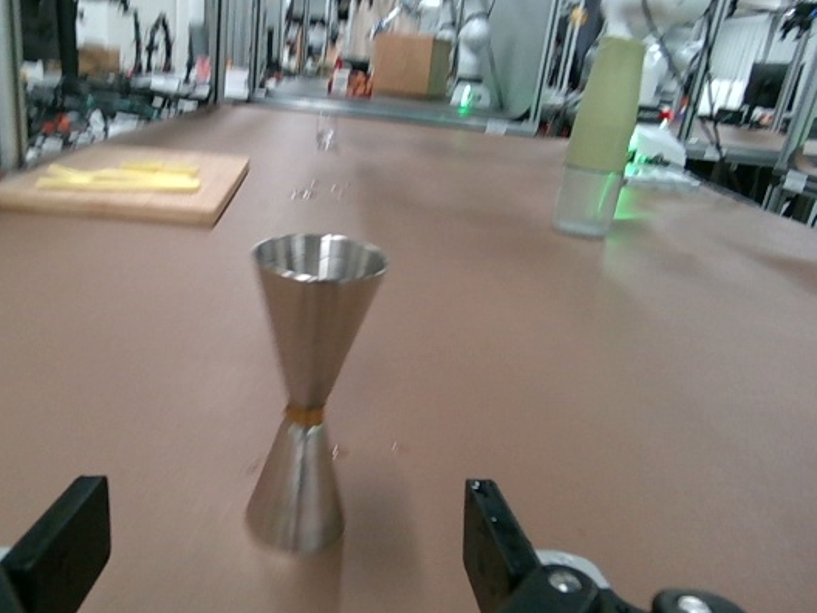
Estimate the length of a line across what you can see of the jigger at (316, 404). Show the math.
Actual span ≈ 12.3 cm
Edges: (312, 552), (321, 236)
Apparent span = √((321 − 312)² + (552 − 236)²) = 316 px
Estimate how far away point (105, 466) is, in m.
0.266
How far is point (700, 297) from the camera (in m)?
0.560
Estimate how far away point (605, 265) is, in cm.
63.4
